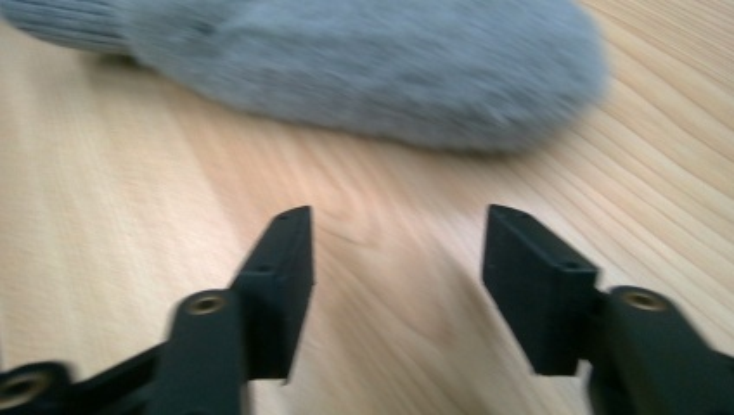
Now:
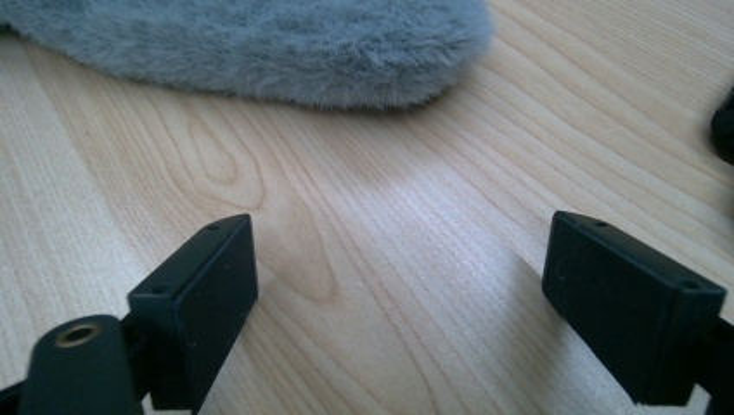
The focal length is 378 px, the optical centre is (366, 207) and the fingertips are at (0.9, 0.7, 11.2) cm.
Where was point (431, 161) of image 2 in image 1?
[532, 200]
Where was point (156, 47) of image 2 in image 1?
[279, 91]
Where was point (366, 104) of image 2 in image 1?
[473, 146]
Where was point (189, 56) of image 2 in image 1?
[309, 99]
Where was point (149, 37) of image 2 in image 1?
[275, 82]
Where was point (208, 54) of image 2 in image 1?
[328, 99]
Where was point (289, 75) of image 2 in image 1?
[404, 120]
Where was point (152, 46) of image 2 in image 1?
[275, 90]
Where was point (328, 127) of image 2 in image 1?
[432, 163]
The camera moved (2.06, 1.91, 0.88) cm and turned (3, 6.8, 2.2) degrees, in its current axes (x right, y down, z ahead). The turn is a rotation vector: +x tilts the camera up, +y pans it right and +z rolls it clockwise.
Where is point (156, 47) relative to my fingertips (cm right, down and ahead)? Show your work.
In image 1: (279, 91)
Lens distortion: small
Without the rotation = (279, 91) rotated by (-3, -6.8, -2.2) degrees = (228, 113)
Parallax in x = 228 − 156 = 72 px
Pixels from centre = 228 − 366 = -138 px
Depth = (focal length × move right − pixels from centre × move ahead) ÷ parallax = (378 × 2.06 − (-138) × 0.88) ÷ 72 = (778.68 − (-121.44)) ÷ 72 = 900.12 ÷ 72 = 12.5 cm
Right of the camera = (x − centre x) × depth ÷ focal length = (156 − 366) × 12.5 ÷ 378 = -6.9 cm
Down from the camera = (y − centre y) × depth ÷ focal length = (47 − 207) × 12.5 ÷ 378 = -5.3 cm
Offset = (right, down, depth) − fingertips = (-6.9, -5.3, 12.5) − (0.9, 0.7, 11.2) = (-7.8, -6.0, 1.3) cm
Between the fingers? no
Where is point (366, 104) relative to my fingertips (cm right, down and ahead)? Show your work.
In image 1: (473, 146)
Lens distortion: small
Without the rotation = (473, 146) rotated by (-3, -6.8, -2.2) degrees = (423, 164)
Parallax in y = 164 − 104 = 60 px
Pixels from centre = 164 − 207 = -43 px
Depth = (focal length × move down − pixels from centre × move ahead) ÷ parallax = (378 × 1.91 − (-43) × 0.88) ÷ 60 = (721.98 − (-37.84)) ÷ 60 = 759.82 ÷ 60 = 12.7 cm
Right of the camera = (x − centre x) × depth ÷ focal length = (366 − 366) × 12.7 ÷ 378 = 0.0 cm
Down from the camera = (y − centre y) × depth ÷ focal length = (104 − 207) × 12.7 ÷ 378 = -3.5 cm
Offset = (right, down, depth) − fingertips = (0.0, -3.5, 12.7) − (0.9, 0.7, 11.2) = (-0.9, -4.2, 1.5) cm
Between the fingers? no
